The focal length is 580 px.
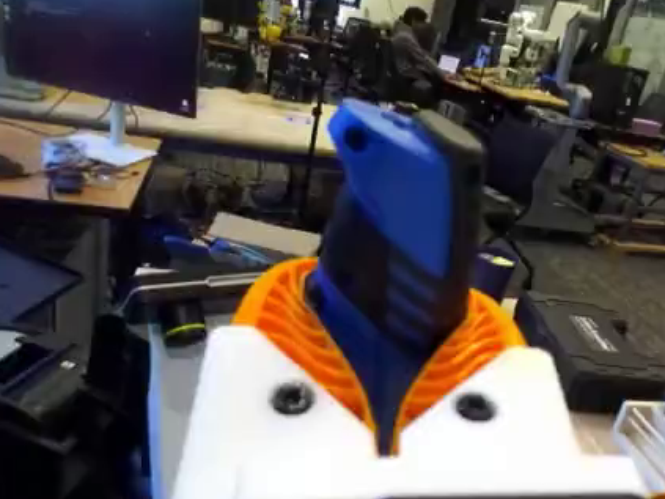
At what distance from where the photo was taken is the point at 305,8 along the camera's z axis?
4.866 meters

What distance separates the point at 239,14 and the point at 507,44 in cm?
234.7

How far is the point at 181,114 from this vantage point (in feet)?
5.088

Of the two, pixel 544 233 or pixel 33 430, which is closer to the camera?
pixel 33 430

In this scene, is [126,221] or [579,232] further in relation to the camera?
[579,232]

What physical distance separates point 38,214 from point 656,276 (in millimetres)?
4239

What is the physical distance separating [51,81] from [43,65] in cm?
4.5

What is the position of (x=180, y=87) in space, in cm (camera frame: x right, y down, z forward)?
(-39.3, -42.2, 152.2)

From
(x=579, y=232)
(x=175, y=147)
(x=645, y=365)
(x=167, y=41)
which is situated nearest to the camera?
(x=645, y=365)

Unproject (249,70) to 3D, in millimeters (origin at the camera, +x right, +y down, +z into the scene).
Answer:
(-550, -1198, 3876)

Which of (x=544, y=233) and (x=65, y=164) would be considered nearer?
(x=65, y=164)

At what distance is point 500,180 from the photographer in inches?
146.11

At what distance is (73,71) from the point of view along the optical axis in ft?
5.377

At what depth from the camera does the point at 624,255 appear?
4.501 metres

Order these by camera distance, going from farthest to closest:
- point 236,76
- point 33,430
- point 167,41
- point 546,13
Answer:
point 546,13
point 236,76
point 167,41
point 33,430

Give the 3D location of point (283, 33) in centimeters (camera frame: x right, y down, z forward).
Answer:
(-39.1, -176.3, 472.1)

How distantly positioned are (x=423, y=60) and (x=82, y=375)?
15.301ft

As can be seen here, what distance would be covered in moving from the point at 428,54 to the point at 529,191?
181.4 cm

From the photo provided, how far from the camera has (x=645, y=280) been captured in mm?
4062

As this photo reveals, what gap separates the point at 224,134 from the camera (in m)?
2.182

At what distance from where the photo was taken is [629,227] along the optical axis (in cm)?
479.4

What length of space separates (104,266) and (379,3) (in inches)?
176.55

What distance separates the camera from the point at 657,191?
476.3 centimetres
